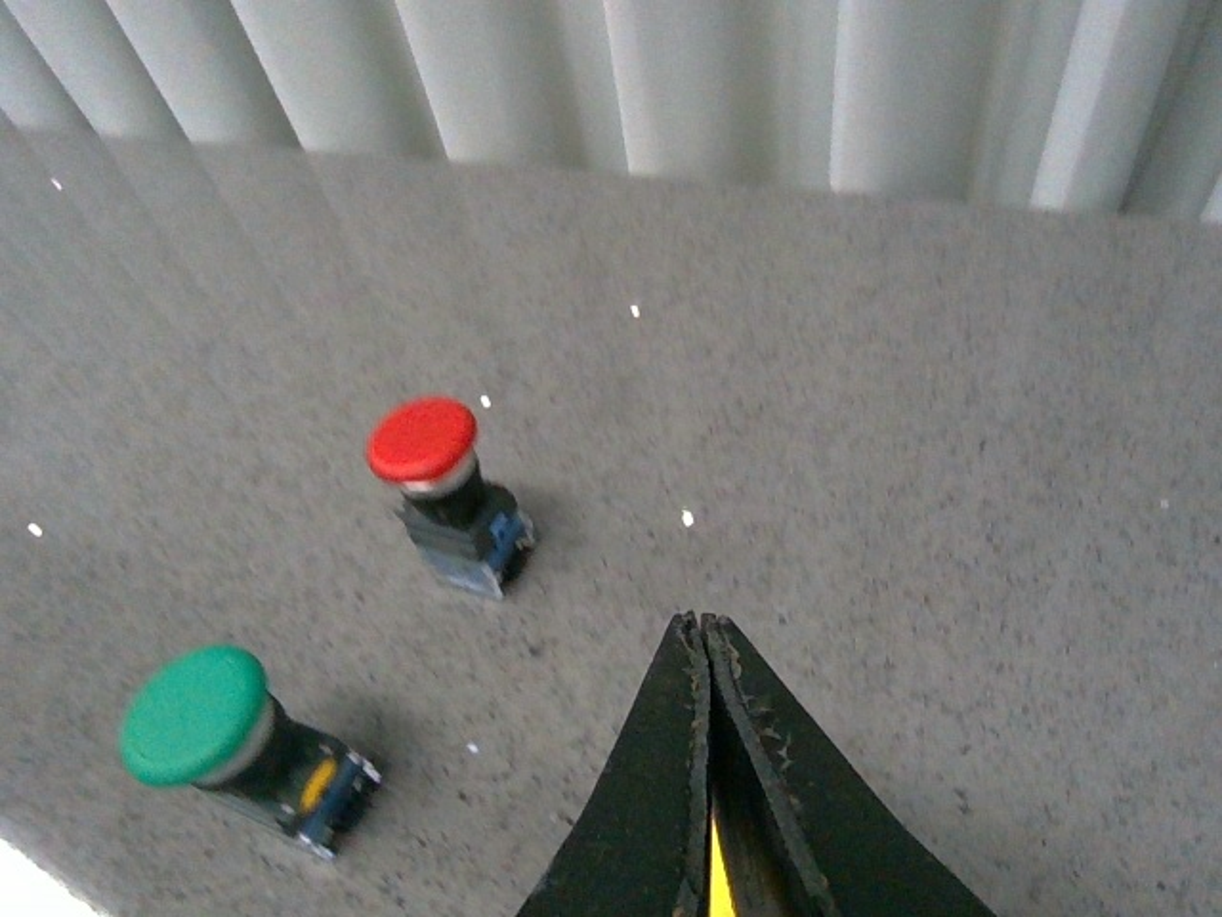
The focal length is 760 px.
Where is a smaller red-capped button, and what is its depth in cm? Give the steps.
Position in the image: (422, 440)
Edges: (369, 440), (474, 440)
Size in pixels = 474 - 369 = 105 px
True size ≈ 3.5 cm
Distance from the camera = focal length * true size / size in pixels = 760 * 3.5 / 105 = 25.3 cm
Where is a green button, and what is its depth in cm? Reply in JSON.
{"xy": [193, 715], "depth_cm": 19.5}
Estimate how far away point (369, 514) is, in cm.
33.7
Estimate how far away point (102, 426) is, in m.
0.42
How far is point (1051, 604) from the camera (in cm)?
26.1
